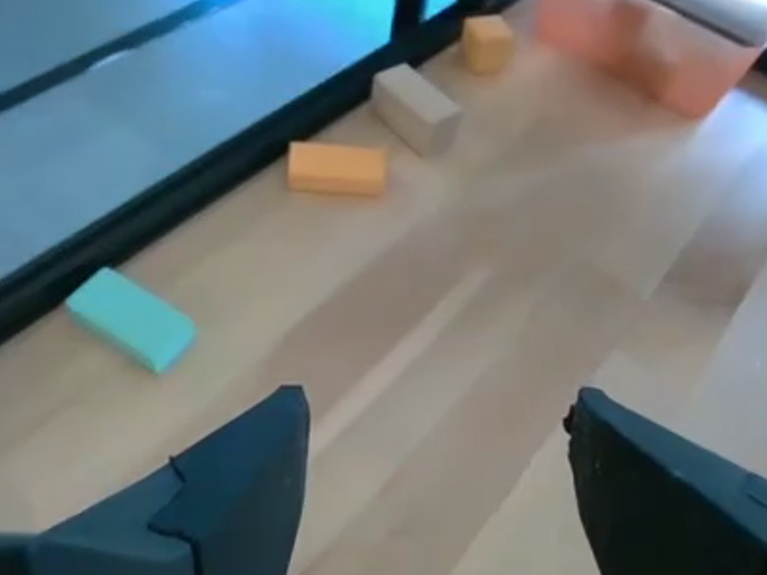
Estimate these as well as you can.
Moving the teal block at 134,320 over to the orange bar requires a horizontal shift in the frame to the right.
In this shot, the vertical image direction of the teal block at 134,320 with respect to the wood block at 417,107 is down.
the depth move for the small orange cube at 487,41 to reach the teal block at 134,320, relative to the camera, is closer
To reach the wood block at 417,107, the teal block at 134,320 would have to move horizontally in the image, toward the right.
The horizontal direction the orange bar must move in the image to reach the small orange cube at 487,41 is right.
